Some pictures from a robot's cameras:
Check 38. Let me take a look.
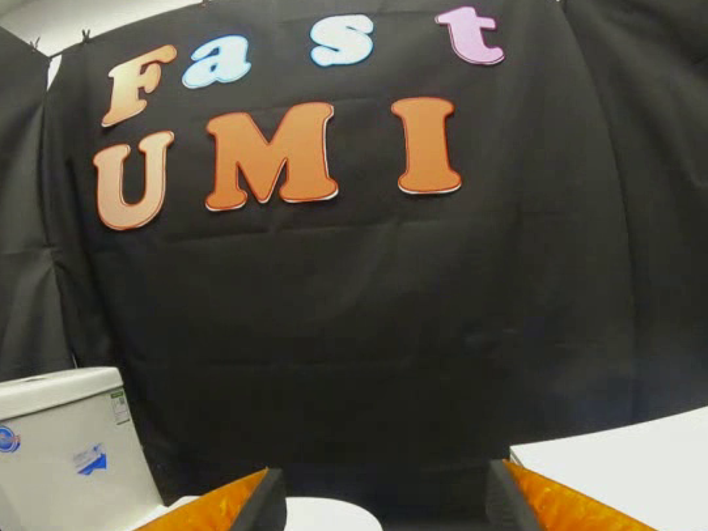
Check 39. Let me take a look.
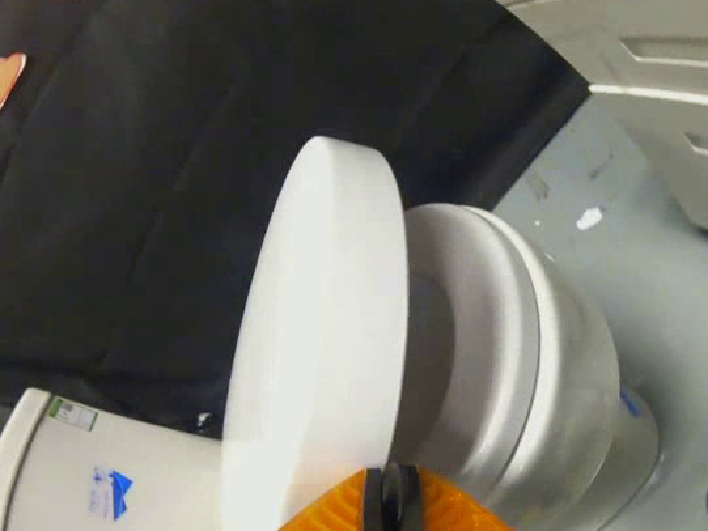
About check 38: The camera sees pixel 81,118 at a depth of one hundred forty-one centimetres.
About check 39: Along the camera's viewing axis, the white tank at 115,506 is thirty-seven centimetres out.
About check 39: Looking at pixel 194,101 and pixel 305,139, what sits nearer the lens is pixel 194,101.
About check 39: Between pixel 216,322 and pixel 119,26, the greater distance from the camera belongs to pixel 216,322.
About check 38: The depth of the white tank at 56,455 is forty-nine centimetres.
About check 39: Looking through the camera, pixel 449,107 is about one hundred ten centimetres away.
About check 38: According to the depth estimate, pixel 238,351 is one hundred thirty-one centimetres from the camera.
